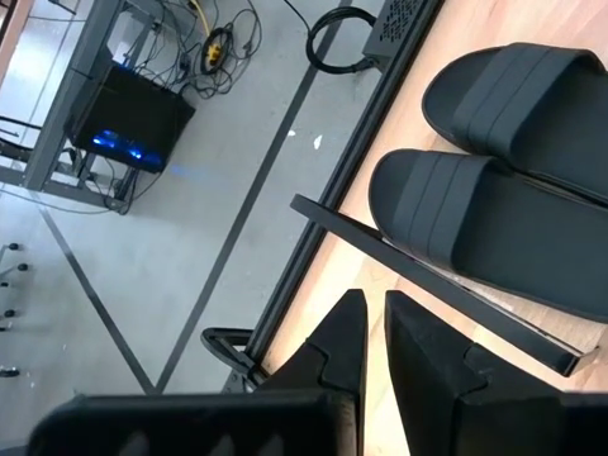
depth of the point at <449, 69>
No need to be exact. Tell me briefly. From the viewpoint of this photo, the point at <449, 69> is 14 inches away.
Is the point at <460, 298> more remote from the camera than the point at <557, 50>? No
Estimate depth: the point at <82, 328>. No need to be exact. Tell me briefly. The estimated depth of the point at <82, 328> from the camera is 107 inches.
How far is the point at <480, 271> from me, looking through this camera? No need to be exact. Tell me briefly. Along the camera's viewing axis, the point at <480, 271> is 12 inches out.
